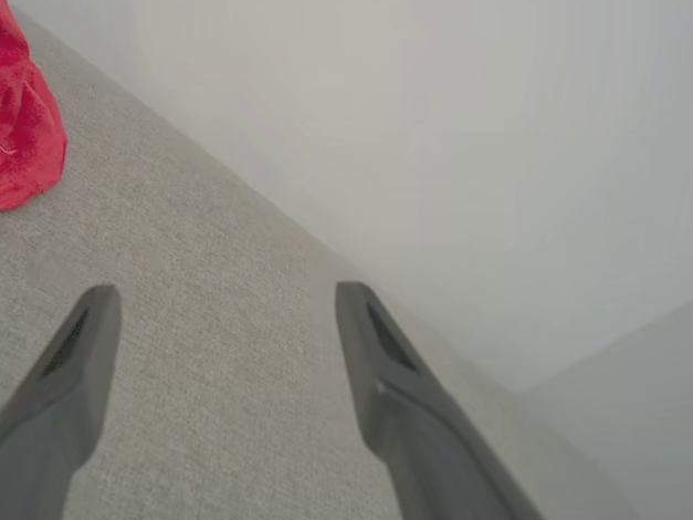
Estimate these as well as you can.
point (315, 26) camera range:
518 mm
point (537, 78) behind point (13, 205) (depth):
358 mm
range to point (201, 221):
339 mm
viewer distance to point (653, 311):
813 mm
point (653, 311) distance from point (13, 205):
812 mm
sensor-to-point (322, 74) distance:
550 mm
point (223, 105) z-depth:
555 mm
